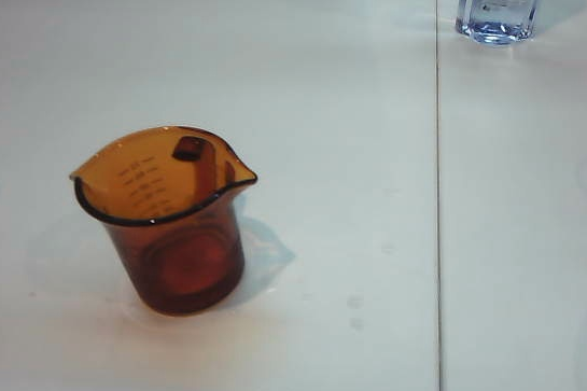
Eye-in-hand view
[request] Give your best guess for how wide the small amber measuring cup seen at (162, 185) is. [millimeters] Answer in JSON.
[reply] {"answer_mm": 58}
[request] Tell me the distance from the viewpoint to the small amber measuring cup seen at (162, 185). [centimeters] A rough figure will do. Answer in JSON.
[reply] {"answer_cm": 22}
